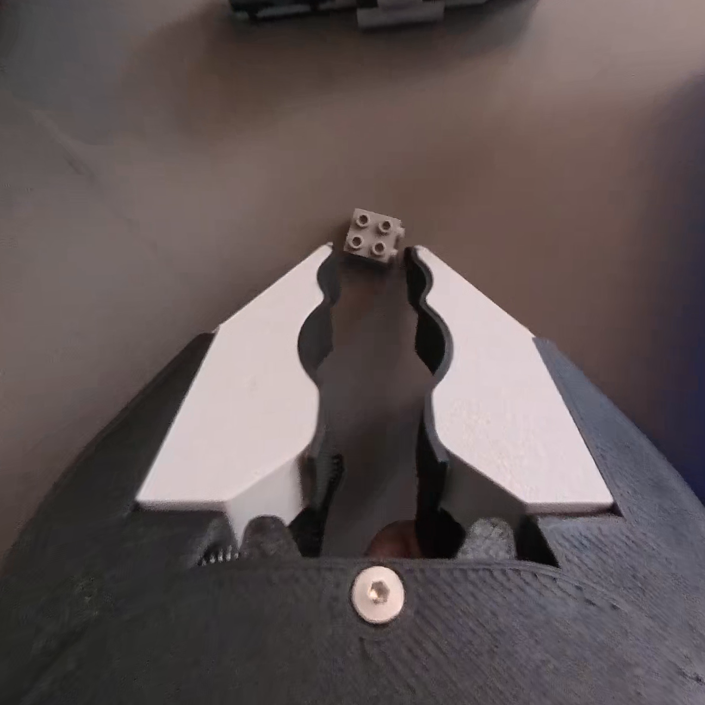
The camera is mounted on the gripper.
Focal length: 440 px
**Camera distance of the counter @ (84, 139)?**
17.1 cm.

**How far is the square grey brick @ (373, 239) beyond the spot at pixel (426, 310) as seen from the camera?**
4.4 cm.

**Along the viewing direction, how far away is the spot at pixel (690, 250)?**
13.7 cm.

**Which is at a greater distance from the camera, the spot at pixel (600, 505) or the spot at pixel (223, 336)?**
The spot at pixel (223, 336).

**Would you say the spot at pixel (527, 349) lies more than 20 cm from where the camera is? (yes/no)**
No.

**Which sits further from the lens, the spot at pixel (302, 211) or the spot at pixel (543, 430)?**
The spot at pixel (302, 211).

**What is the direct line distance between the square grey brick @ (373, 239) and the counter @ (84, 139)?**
12.5 cm.

